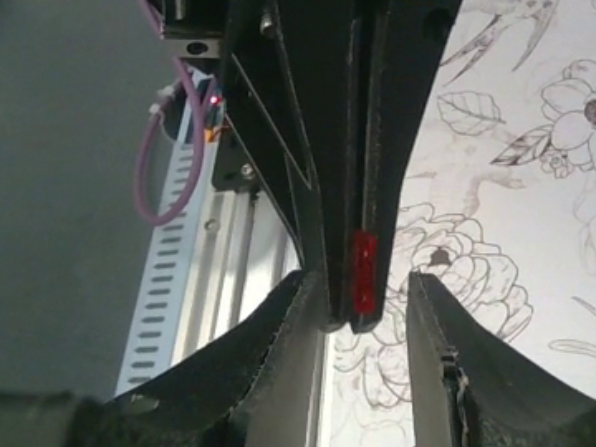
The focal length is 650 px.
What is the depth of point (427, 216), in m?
0.460
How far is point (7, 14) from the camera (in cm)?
74.8
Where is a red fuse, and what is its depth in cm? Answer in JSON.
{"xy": [361, 270], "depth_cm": 16.6}
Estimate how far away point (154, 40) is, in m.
0.639
